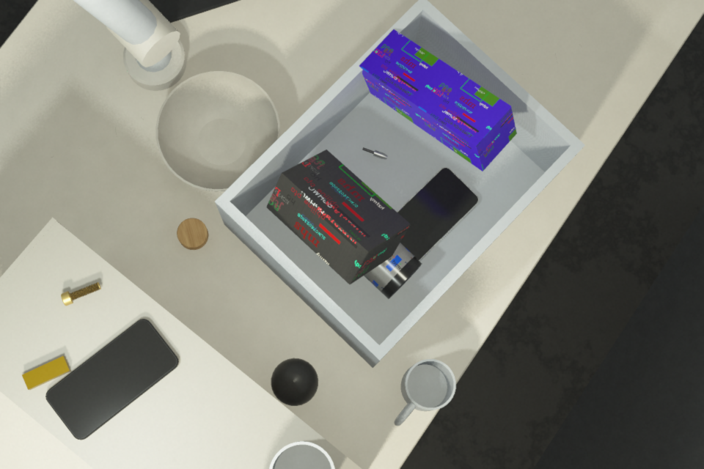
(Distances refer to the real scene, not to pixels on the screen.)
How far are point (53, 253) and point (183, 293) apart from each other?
32.5 centimetres

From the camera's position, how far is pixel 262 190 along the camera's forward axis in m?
1.630

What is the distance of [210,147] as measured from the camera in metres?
1.696

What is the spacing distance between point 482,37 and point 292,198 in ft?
1.429

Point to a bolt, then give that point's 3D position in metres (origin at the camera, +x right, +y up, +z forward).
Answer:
(79, 293), at (-0.318, -0.069, 1.343)

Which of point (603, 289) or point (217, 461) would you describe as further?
point (603, 289)

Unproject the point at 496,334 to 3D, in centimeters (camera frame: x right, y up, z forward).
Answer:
(32.7, -22.7, 261.3)

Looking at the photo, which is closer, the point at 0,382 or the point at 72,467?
the point at 0,382

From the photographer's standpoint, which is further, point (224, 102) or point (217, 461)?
point (224, 102)

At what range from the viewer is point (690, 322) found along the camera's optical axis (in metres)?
2.084

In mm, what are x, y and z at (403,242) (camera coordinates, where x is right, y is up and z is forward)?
(75, -11, 1674)

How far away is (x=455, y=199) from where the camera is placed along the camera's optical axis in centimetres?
168.8

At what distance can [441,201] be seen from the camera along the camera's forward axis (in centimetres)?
168.6

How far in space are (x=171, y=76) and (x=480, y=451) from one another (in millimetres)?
1264

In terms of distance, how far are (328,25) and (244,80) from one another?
17.3cm

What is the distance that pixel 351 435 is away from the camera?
5.363 ft

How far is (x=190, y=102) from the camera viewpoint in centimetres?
168.3

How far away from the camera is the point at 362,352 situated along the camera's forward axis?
5.176 feet

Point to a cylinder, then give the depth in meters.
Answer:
(192, 234), 1.654 meters
